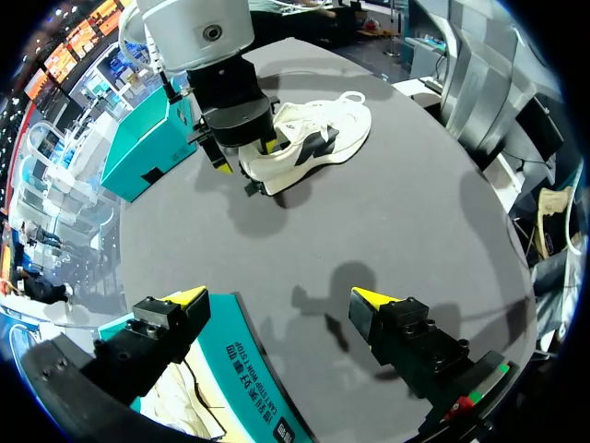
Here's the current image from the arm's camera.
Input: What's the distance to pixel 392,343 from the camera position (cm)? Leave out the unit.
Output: 6.2
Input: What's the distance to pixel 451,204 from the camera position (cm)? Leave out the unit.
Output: 28.6
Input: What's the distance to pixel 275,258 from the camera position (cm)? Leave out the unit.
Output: 32.9
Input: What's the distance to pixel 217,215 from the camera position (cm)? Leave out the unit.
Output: 38.5
